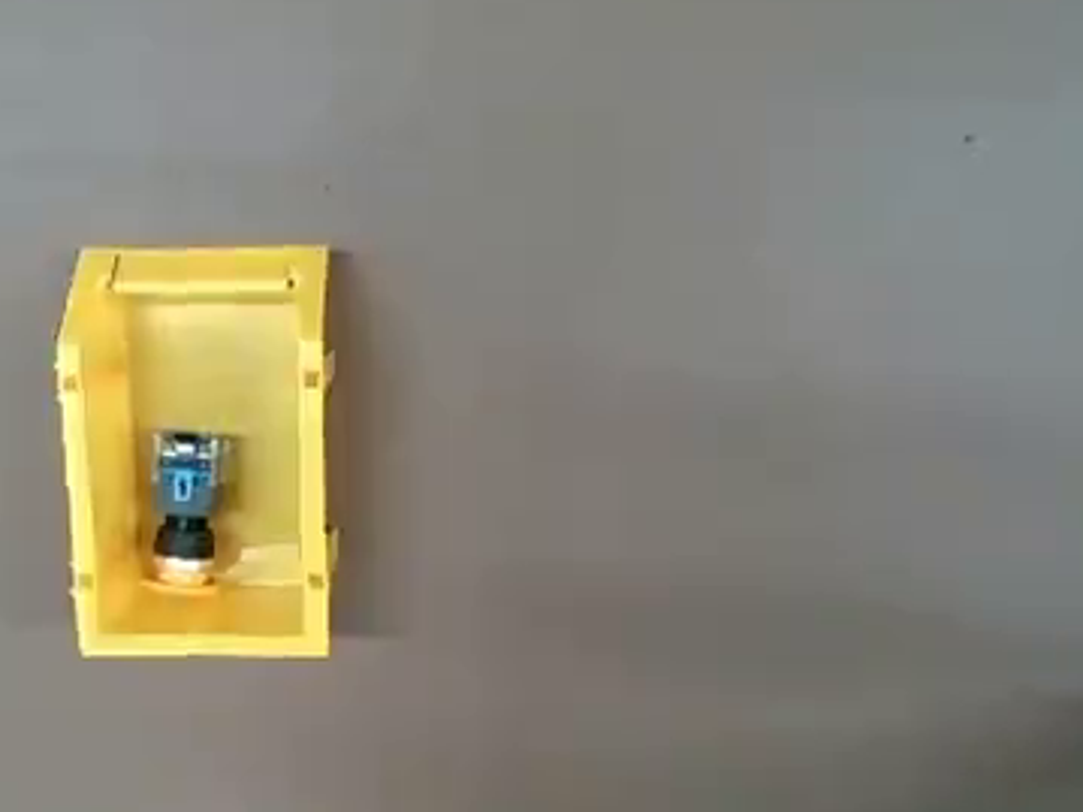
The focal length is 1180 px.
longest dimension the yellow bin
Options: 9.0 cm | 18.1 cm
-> 18.1 cm
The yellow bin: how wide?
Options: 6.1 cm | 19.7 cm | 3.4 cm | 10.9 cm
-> 10.9 cm
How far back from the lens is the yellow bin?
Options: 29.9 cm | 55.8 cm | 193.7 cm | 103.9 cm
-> 55.8 cm
